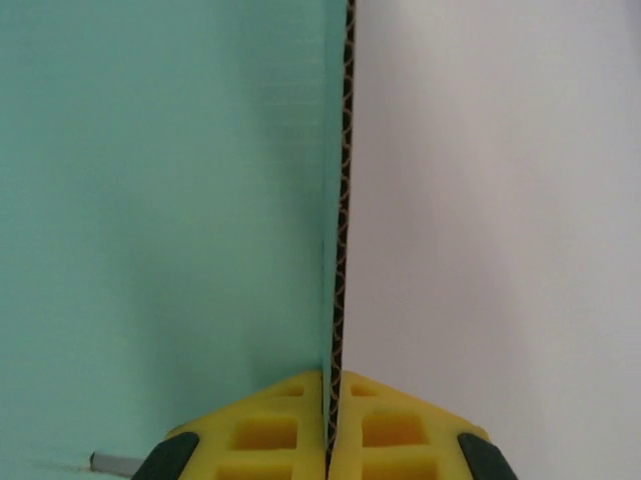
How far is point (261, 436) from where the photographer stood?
0.234ft

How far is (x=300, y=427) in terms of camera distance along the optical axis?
0.07 meters

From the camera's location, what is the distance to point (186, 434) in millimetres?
63

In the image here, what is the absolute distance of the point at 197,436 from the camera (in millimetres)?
63

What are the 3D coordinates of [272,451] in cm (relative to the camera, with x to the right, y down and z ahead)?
(-0.8, 3.3, 5.9)

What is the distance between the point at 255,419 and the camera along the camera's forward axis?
70 mm

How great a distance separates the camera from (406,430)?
0.231ft

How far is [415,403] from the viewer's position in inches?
2.90

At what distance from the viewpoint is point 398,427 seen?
0.07m

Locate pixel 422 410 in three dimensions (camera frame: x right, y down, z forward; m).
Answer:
(0.018, 0.031, 0.071)

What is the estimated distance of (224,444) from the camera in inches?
2.42
